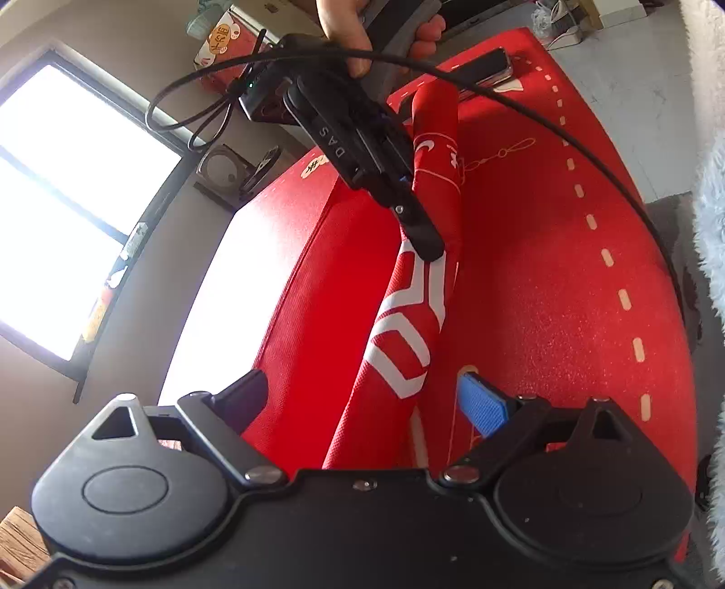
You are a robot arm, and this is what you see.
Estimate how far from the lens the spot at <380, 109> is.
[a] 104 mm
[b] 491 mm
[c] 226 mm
[c]
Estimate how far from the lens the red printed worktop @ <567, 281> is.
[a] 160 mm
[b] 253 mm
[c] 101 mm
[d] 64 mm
[a]
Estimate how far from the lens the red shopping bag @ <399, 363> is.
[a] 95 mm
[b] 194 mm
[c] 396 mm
[b]
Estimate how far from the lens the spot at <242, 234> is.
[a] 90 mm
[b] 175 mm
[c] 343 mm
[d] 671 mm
[d]
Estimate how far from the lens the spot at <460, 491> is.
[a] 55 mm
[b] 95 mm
[a]
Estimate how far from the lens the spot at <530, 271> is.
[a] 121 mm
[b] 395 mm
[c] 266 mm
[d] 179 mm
[d]
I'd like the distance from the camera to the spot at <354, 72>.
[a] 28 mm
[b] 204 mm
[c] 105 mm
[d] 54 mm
[b]
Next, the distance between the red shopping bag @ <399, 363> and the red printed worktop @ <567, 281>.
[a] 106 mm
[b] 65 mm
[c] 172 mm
[a]
